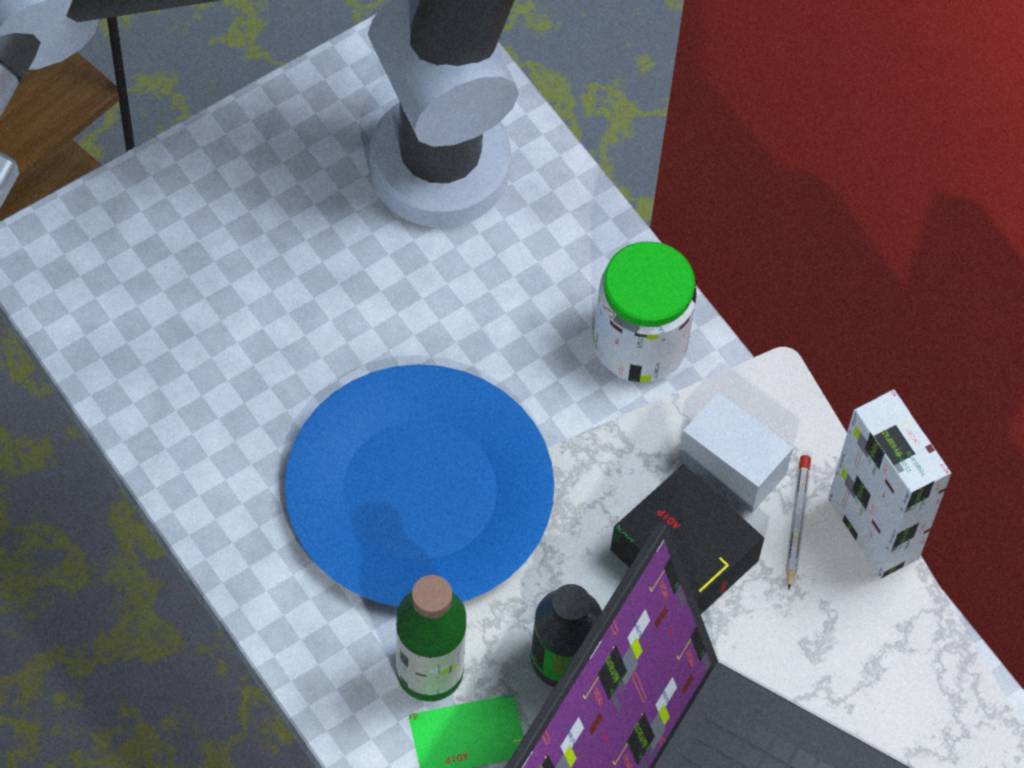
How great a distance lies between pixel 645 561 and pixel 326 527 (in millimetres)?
327

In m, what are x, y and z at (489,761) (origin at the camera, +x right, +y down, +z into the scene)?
(-0.018, 0.298, 2.450)

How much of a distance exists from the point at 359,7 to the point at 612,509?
146.3 cm

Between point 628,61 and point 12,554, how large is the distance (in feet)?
3.221

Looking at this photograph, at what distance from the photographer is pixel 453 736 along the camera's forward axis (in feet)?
8.066

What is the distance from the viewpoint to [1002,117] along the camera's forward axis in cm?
269.7

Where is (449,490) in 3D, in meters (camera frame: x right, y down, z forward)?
(-0.051, 0.087, 2.552)

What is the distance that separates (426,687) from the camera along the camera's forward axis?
244.5 cm

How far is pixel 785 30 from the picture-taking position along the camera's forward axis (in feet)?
9.780

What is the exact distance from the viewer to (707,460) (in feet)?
8.337

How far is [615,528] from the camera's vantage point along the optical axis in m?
2.495

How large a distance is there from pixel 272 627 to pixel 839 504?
0.473 metres

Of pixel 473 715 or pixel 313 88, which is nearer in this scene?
pixel 473 715

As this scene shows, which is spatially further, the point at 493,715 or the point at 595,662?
the point at 493,715

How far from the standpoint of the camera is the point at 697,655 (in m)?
2.445

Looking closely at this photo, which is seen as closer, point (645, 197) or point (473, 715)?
point (473, 715)

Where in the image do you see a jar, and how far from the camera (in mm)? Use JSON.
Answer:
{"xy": [644, 311], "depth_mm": 2513}

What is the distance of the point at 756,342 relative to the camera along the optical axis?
3.461 meters

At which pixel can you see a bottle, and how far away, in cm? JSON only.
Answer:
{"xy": [561, 630], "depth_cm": 240.1}
